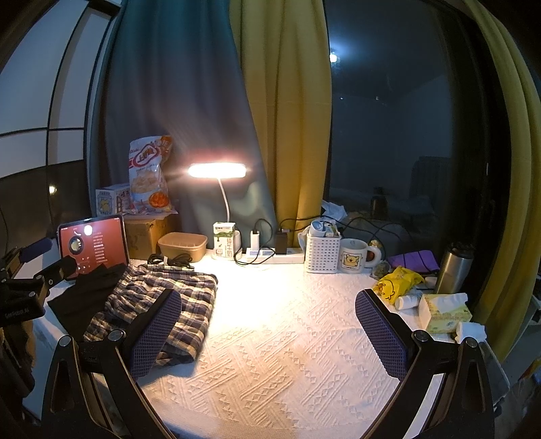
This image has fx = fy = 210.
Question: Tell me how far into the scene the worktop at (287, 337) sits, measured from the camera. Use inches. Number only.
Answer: 14.4

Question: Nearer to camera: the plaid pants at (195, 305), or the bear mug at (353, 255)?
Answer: plaid pants

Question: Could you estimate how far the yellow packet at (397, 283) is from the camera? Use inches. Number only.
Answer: 16.7

